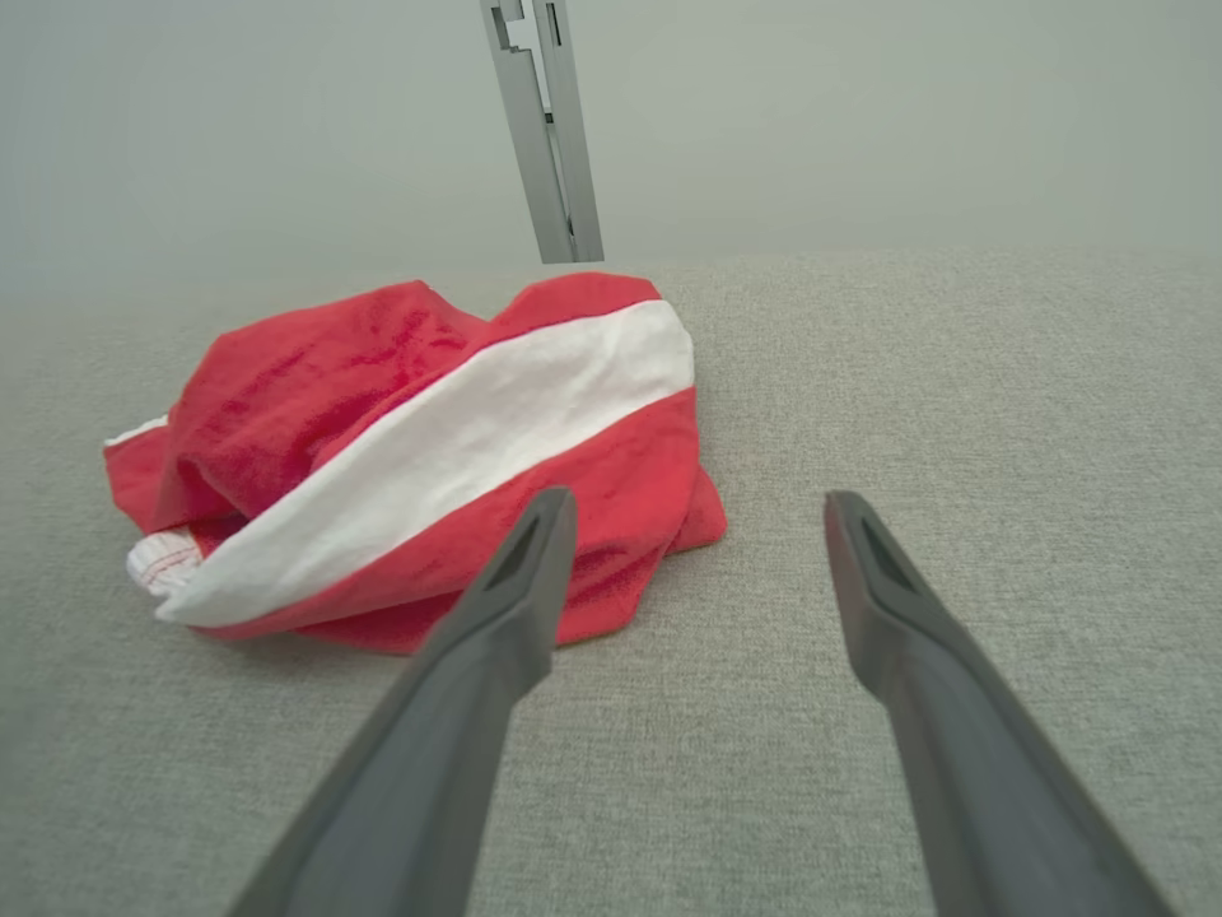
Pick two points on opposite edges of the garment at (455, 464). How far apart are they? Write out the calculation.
Physical span ≈ 20.1 cm
Edges: (111, 484), (698, 450)
Span in the image = √((698 - 111)² + (484 - 450)²) = 588 px
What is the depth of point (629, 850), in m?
0.15
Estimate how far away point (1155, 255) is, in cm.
37.9
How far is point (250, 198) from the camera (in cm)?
70.6
